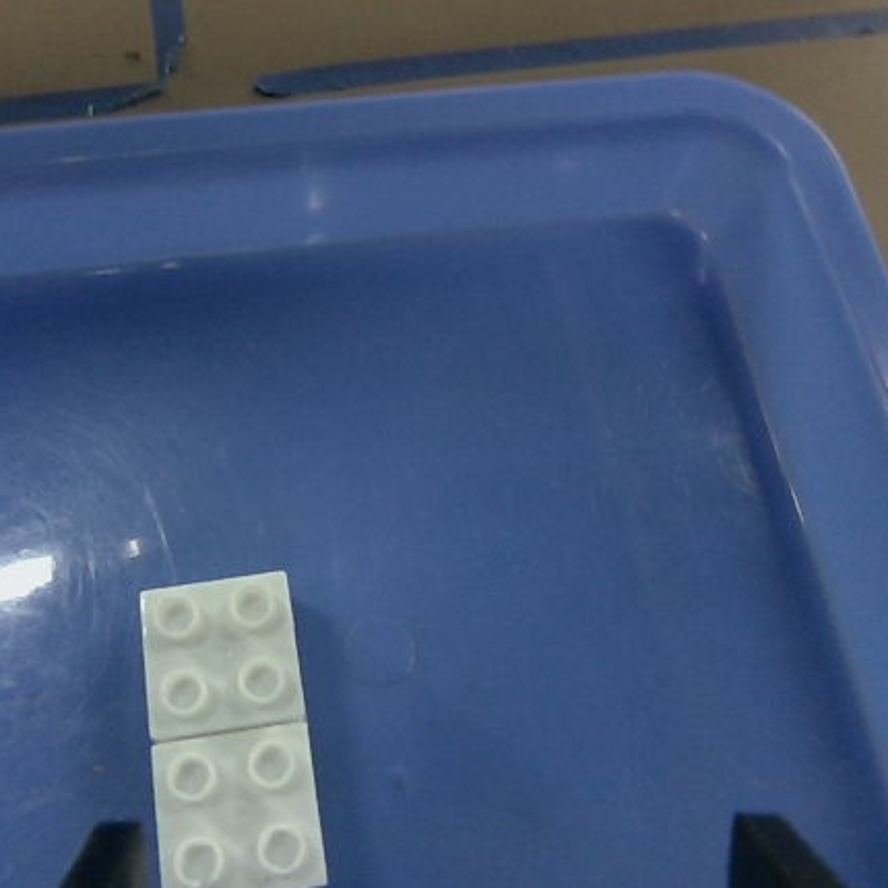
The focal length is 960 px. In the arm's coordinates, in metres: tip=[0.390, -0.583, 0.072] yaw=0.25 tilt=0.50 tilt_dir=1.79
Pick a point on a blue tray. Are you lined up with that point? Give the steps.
Blue tray: pixel (544, 370)
Spot straight below the gripper: (414, 852)
Offset right in the picture ≈ 0.038 m
Offset up in the picture ≈ 0.118 m
Picture right, in the arm's axes = (cos(yaw), sin(yaw)) = (cos(0.25), sin(0.25)) = (0.969, 0.247)
Picture up, in the arm's axes = (-sin(yaw), cos(yaw)) = (-0.247, 0.969)
Move = offset right × picture right + offset up × picture up = 0.038 × (0.969, 0.247) + 0.118 × (-0.247, 0.969) = (0.008, 0.124) m
New position = tip + move = (0.390, -0.583) + (0.008, 0.124) = (0.398, -0.459) m
Length of the move = √(0.008² + 0.124²) = 0.124 m
Lined up (within 0.02 m)? 0.124 ≥ 0.02, so no
